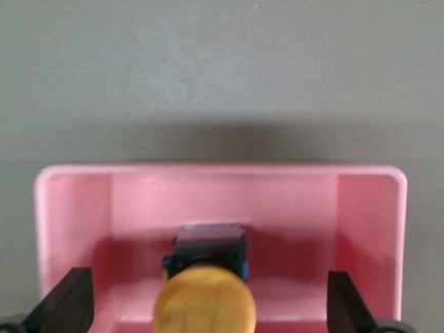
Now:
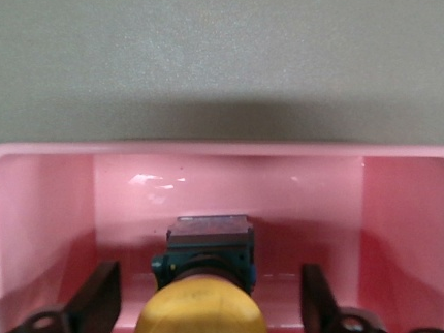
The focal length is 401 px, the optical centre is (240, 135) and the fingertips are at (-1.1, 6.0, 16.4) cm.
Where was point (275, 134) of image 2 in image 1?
[263, 156]
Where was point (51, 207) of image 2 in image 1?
[82, 216]
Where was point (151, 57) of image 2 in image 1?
[160, 92]
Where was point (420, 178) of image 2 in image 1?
[376, 191]
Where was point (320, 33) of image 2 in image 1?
[300, 71]
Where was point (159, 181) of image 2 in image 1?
[167, 195]
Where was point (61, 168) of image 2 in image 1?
[90, 184]
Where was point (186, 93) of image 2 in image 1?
[189, 121]
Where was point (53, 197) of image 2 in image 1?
[83, 207]
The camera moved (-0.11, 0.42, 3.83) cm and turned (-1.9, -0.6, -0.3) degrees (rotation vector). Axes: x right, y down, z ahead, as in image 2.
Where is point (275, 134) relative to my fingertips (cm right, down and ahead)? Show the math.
Same point in image 1: (263, 156)
Lens distortion: small
Corrected for the turn = (263, 156) rotated by (1.9, 0.6, 0.3) degrees = (267, 143)
Shift in y = 143 - 134 = 9 px, too small to triangulate
Depth ≈ 18.9 cm
Right of the camera = (x - centre x) * depth / focal length = (275 - 240) * 18.9 / 401 = 1.6 cm
Down from the camera = (y - centre y) * depth / focal length = (134 - 135) * 18.9 / 401 = 0.0 cm
Offset = (right, down, depth) - fingertips = (1.6, 0.0, 18.9) - (-1.1, 6.0, 16.4) = (2.7, -6.0, 2.5) cm
Between the fingers? no
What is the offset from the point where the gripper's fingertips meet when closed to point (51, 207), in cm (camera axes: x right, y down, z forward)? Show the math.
Same point in image 1: (82, 216)
Lens distortion: small
Corrected for the turn = (82, 216) rotated by (1.9, 0.6, 0.3) degrees = (87, 201)
Shift in x = 87 - 51 = 36 px
Pixels from centre = 87 - 240 = -153 px
Depth = (focal length * move right - pixels from centre * move ahead) / shift = (401 * (-0.11) - (-153) * 3.83) / 36 = (-44.11 - (-585.99)) / 36 = 541.88 / 36 = 15.1 cm
Right of the camera = (x - centre x) * depth / focal length = (51 - 240) * 15.1 / 401 = -7.1 cm
Down from the camera = (y - centre y) * depth / focal length = (207 - 135) * 15.1 / 401 = 2.7 cm
Offset = (right, down, depth) - fingertips = (-7.1, 2.7, 15.1) - (-1.1, 6.0, 16.4) = (-6.0, -3.3, -1.3) cm
Between the fingers? no
